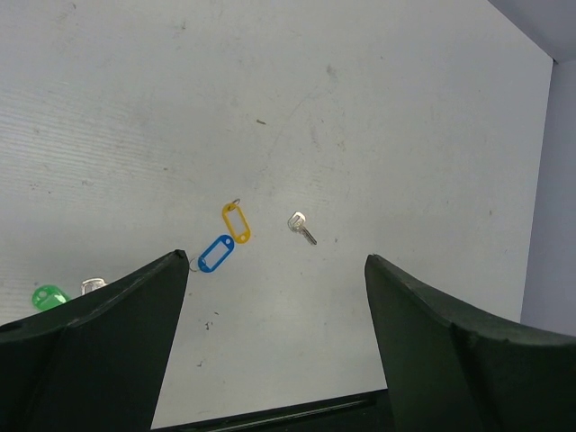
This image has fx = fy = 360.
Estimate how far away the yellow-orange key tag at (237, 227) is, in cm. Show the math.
Real size ≈ 4.8 cm
Opposite edges: (229, 204), (243, 242)
Apparent size = √((243 − 229)² + (242 − 204)²) = 40 px
Depth = focal length × real size / apparent size = 360 × 4.8 / 40 = 43.2 cm
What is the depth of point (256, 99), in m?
0.407
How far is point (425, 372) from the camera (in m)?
0.084
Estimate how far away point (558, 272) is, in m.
0.779
